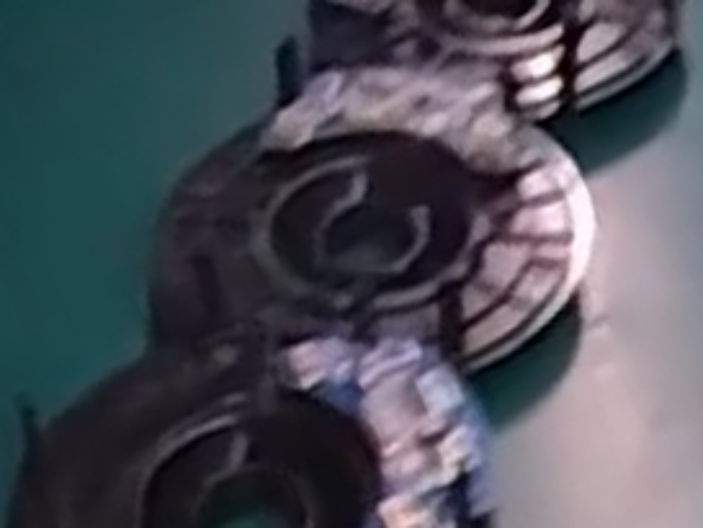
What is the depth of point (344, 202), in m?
0.477
